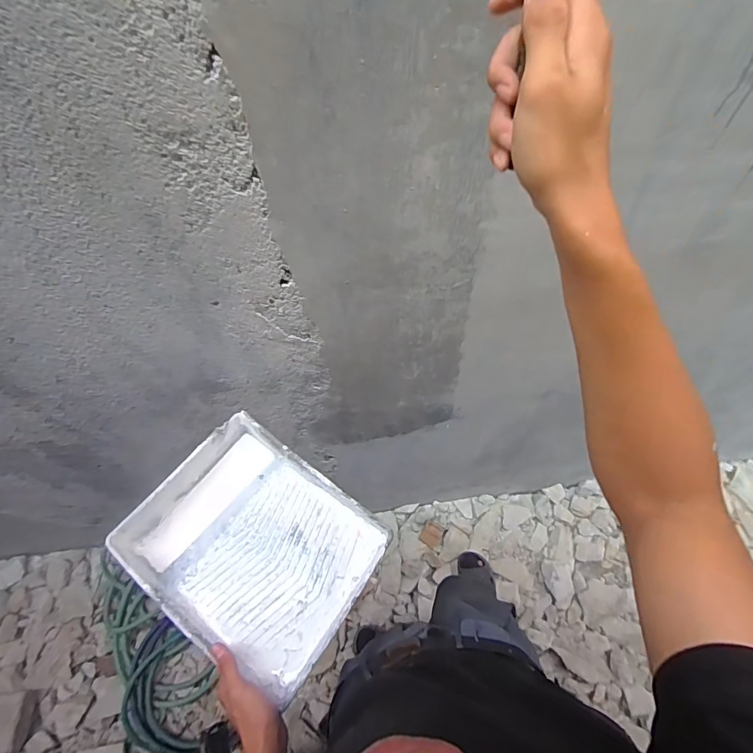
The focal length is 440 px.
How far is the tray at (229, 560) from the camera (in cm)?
68.4
